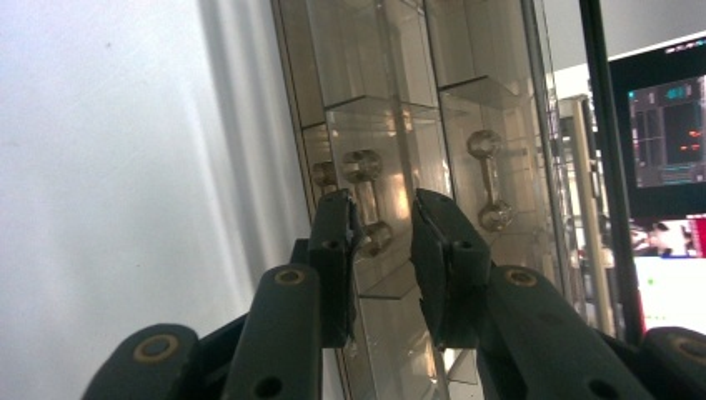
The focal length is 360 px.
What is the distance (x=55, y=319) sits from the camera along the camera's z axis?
94mm

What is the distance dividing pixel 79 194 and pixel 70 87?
0.030m

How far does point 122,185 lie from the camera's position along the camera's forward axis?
11.0 centimetres

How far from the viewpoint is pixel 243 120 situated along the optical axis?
0.149 m

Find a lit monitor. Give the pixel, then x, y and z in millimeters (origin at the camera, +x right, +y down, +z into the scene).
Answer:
(665, 132), at (1314, -287, 1501)

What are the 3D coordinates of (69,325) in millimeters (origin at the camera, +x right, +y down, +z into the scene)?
(-75, 33, 96)

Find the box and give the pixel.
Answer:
(392, 82)

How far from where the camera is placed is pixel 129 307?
0.353ft

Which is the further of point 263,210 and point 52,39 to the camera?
point 263,210

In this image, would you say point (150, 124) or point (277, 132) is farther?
point (277, 132)

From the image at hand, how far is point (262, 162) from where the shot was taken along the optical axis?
15.5cm

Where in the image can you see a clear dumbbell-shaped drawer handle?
(367, 179)

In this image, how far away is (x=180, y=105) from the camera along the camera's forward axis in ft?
0.418

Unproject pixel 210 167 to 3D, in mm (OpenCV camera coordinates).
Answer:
(-53, -12, 135)

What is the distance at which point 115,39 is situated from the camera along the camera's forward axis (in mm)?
112

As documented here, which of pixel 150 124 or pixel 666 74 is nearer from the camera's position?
pixel 150 124

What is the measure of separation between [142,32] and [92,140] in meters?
0.042

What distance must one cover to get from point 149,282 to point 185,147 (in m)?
0.047

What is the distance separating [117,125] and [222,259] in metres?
0.056

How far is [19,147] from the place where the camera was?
0.091 meters
